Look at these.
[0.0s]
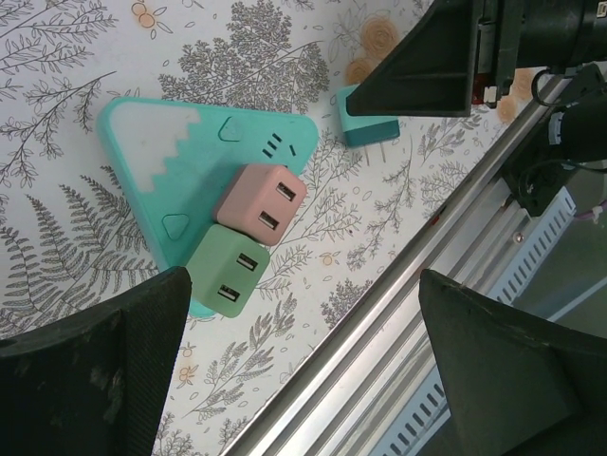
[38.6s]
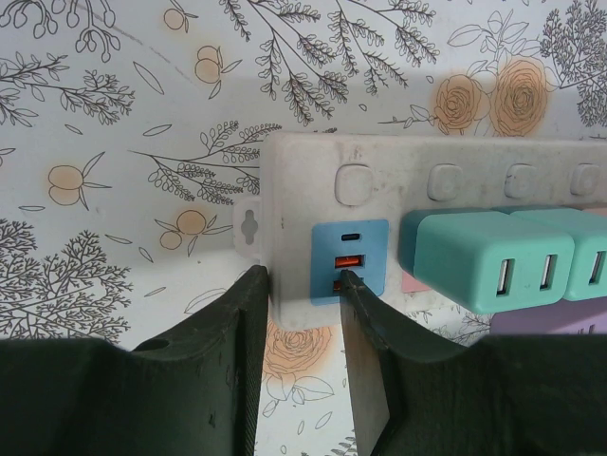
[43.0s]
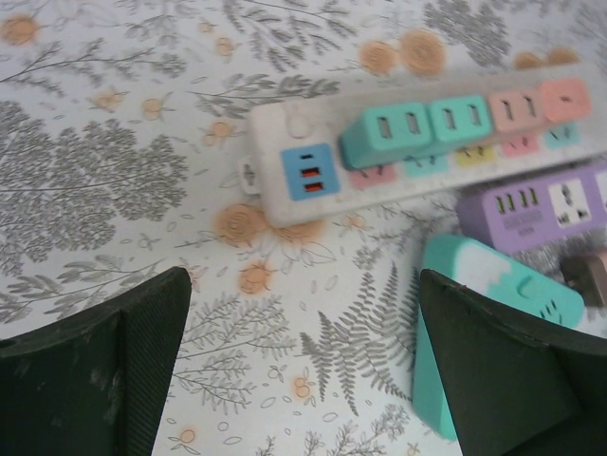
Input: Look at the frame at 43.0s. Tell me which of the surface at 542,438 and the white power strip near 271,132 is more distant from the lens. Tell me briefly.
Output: The white power strip near 271,132.
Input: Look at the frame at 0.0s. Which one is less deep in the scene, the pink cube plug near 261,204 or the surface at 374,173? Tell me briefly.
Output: Looks like the pink cube plug near 261,204.
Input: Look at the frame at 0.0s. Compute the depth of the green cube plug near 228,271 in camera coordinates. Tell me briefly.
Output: 18.4 cm, roughly.
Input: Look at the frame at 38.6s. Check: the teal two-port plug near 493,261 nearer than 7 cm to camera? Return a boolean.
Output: false
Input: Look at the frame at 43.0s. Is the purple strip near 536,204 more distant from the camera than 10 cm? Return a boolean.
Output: true
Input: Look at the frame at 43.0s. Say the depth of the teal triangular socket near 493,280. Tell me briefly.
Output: It's 24.8 cm away.
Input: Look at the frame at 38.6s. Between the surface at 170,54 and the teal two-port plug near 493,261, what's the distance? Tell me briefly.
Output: approx 13.3 cm
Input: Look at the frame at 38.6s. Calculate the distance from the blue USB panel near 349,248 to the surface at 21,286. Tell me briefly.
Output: Just about 12.6 cm.
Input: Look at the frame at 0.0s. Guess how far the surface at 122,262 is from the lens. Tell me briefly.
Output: I'd say 23.8 cm.
